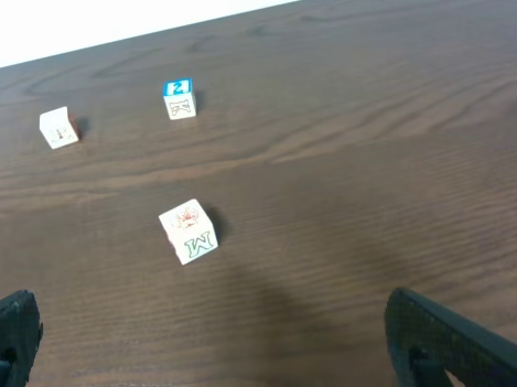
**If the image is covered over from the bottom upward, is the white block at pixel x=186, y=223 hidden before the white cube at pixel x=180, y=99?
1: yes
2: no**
1

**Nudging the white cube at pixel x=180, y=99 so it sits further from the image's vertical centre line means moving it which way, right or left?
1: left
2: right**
1

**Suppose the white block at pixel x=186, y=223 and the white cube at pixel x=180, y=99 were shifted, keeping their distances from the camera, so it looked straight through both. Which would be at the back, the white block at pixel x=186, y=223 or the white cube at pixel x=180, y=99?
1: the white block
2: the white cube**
2

